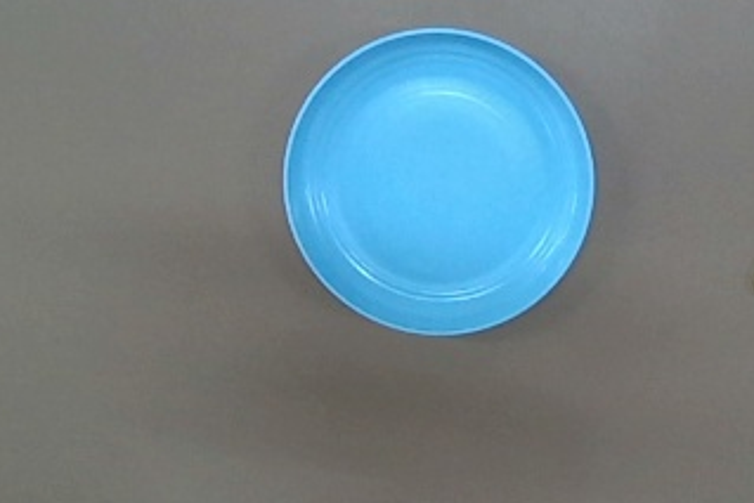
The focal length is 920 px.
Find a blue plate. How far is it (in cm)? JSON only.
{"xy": [440, 171], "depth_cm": 59.9}
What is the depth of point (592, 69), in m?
0.591
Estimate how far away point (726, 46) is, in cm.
58.6
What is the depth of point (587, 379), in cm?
63.1
